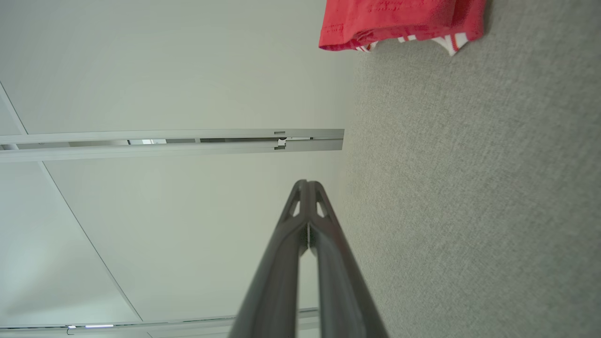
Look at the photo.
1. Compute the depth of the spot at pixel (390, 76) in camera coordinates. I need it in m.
The z-distance from the camera to the spot at pixel (390, 76) is 0.236 meters.
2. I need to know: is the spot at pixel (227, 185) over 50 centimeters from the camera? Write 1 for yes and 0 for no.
1
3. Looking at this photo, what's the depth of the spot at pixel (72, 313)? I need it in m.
Seen from the camera, the spot at pixel (72, 313) lies at a depth of 0.942 meters.
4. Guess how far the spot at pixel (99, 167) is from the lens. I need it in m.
The range from the camera to the spot at pixel (99, 167) is 0.640 meters.
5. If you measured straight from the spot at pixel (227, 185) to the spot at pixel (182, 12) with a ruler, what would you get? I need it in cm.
distance from the spot at pixel (227, 185) to the spot at pixel (182, 12) is roughly 45.8 centimeters
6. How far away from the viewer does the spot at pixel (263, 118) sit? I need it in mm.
The spot at pixel (263, 118) lies at roughly 652 millimeters from the camera.
